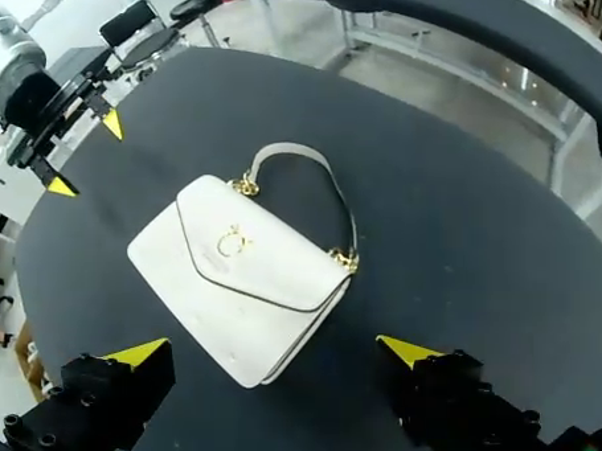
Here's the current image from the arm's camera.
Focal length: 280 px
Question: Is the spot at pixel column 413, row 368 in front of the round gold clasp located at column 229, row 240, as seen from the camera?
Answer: Yes.

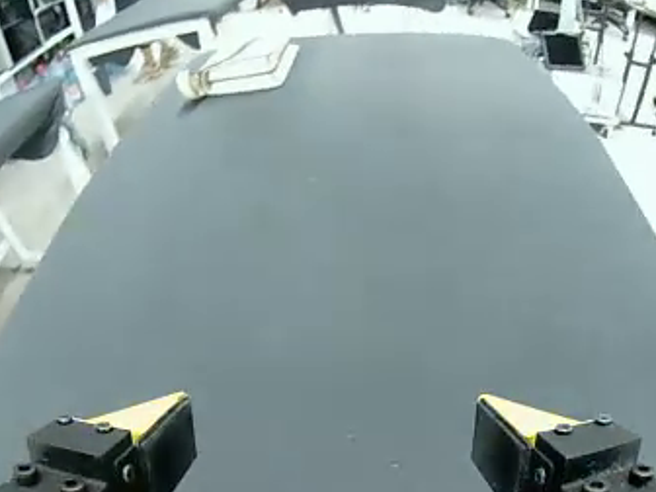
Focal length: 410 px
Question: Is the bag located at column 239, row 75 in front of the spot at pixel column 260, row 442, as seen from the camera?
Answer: No.

